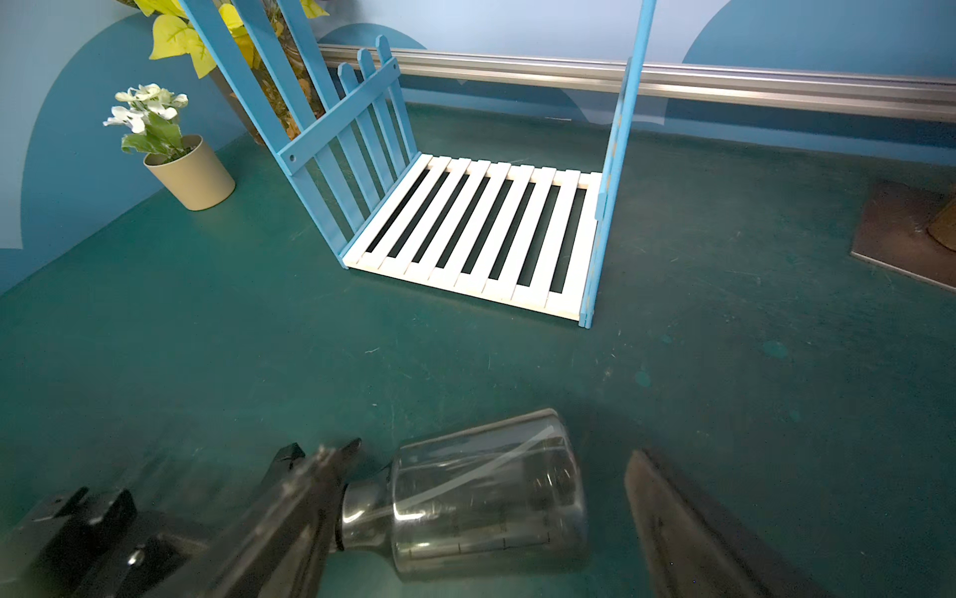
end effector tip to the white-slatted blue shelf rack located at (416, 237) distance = 34.8 centimetres
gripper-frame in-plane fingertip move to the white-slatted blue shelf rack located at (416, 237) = 8.0 centimetres left; 5.2 centimetres down
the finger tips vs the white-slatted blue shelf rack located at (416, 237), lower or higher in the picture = lower
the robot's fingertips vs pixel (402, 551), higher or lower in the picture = higher
